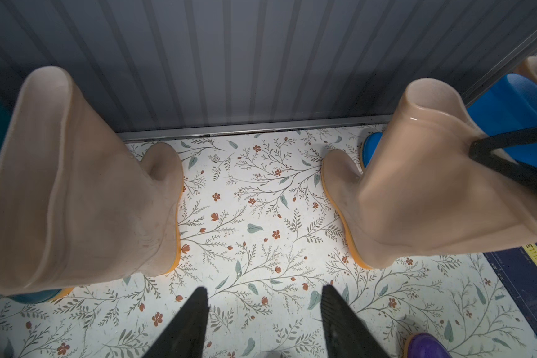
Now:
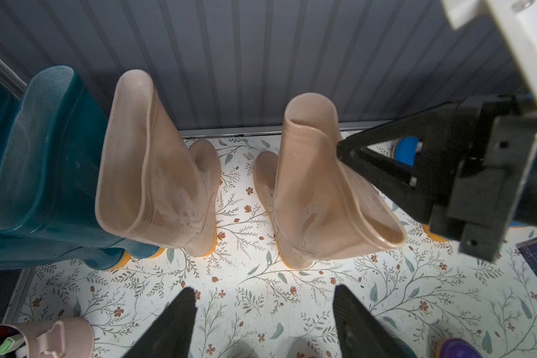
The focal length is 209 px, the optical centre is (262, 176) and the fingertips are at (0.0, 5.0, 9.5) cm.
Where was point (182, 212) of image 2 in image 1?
[127, 232]
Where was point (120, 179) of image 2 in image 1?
[24, 212]
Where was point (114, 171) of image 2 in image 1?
[15, 201]
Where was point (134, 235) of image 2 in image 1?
[40, 287]
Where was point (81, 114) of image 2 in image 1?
out of view
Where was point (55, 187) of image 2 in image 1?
out of view
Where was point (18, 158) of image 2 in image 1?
out of view
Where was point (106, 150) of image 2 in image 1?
out of view
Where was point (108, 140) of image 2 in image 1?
[3, 161]
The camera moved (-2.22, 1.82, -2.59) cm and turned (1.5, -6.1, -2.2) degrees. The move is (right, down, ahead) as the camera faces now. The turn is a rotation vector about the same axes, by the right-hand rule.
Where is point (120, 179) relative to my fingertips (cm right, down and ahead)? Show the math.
In image 1: (24, 212)
Lens distortion: small
Without the rotation = (24, 212) rotated by (-1.5, 6.1, 2.2) degrees = (68, 206)
Shift in x = 68 − 120 = -52 px
Pixels from centre = 68 − 262 = -194 px
Depth = (focal length × move right − pixels from centre × move ahead) ÷ shift = (209 × (-2.22) − (-194) × (-2.59)) ÷ (-52) = (-463.98 − 502.46) ÷ (-52) = -966.44 ÷ (-52) = 18.6 cm
Right of the camera = (x − centre x) × depth ÷ focal length = (120 − 262) × 18.6 ÷ 209 = -12.6 cm
Down from the camera = (y − centre y) × depth ÷ focal length = (179 − 176) × 18.6 ÷ 209 = 0.3 cm
From the fingertips = (right, down, depth) − fingertips = (-12.6, 0.3, 18.6) − (0.0, 5.0, 9.5) = (-12.6, -4.7, 9.1) cm
If I closed now, would that point be between the fingertips? no
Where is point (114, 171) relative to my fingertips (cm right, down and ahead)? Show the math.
In image 1: (15, 201)
Lens distortion: small
Without the rotation = (15, 201) rotated by (-1.5, 6.1, 2.2) degrees = (61, 195)
Shift in x = 61 − 114 = -53 px
Pixels from centre = 61 − 262 = -201 px
Depth = (focal length × move right − pixels from centre × move ahead) ÷ shift = (209 × (-2.22) − (-201) × (-2.59)) ÷ (-53) = (-463.98 − 520.59) ÷ (-53) = -984.57 ÷ (-53) = 18.6 cm
Right of the camera = (x − centre x) × depth ÷ focal length = (114 − 262) × 18.6 ÷ 209 = -13.2 cm
Down from the camera = (y − centre y) × depth ÷ focal length = (171 − 176) × 18.6 ÷ 209 = -0.4 cm
From the fingertips = (right, down, depth) − fingertips = (-13.2, -0.4, 18.6) − (0.0, 5.0, 9.5) = (-13.2, -5.4, 9.1) cm
If I closed now, would that point be between the fingertips? no
